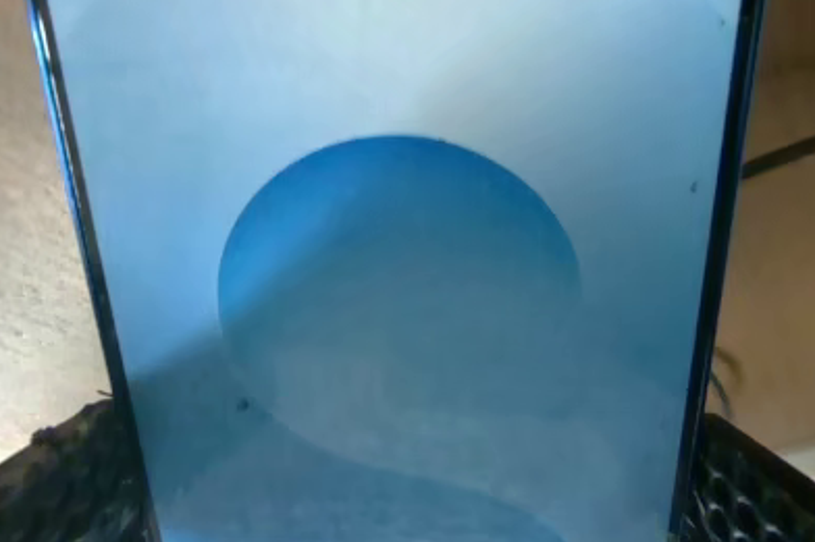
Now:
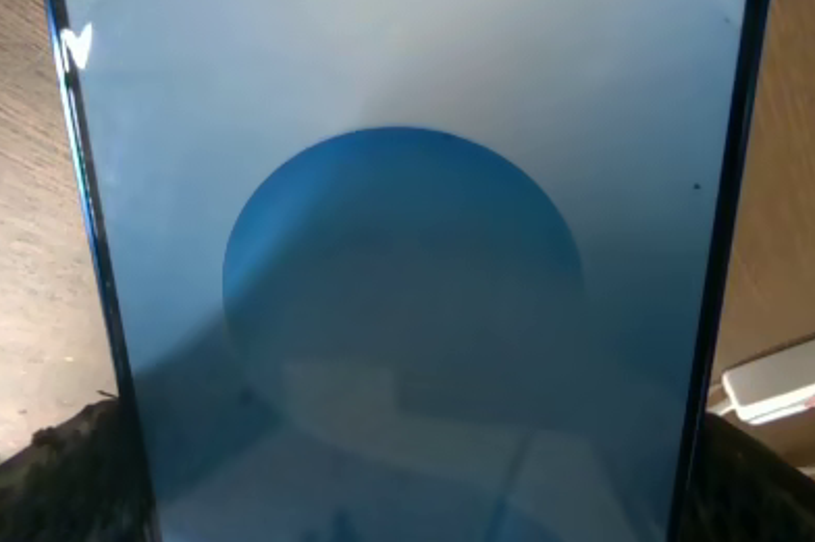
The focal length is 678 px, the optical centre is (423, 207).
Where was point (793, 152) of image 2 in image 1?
[804, 317]
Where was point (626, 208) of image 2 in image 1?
moved
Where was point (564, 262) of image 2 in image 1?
moved
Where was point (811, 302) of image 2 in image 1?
[813, 416]
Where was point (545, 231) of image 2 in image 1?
moved
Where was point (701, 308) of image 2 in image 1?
on the gripper
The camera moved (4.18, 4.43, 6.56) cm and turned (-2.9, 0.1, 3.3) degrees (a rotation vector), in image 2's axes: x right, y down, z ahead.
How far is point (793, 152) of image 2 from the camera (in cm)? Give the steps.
In image 1: (804, 317)
Lens distortion: small
With the camera's turn undone = (804, 317) rotated by (2.9, -0.1, -3.3) degrees = (805, 260)
Disparity in y = 260 - 152 = 108 px
Pixels from centre = 260 - 207 = 53 px
Depth = (focal length * move down - pixels from centre * move ahead) / disparity = (678 * 4.43 - 53 * 6.56) / 108 = (3003.54 - 347.68) / 108 = 2655.86 / 108 = 24.6 cm
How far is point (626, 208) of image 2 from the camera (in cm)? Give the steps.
In image 1: it moved, so can't triangulate
Estimated depth ~ 7.7 cm
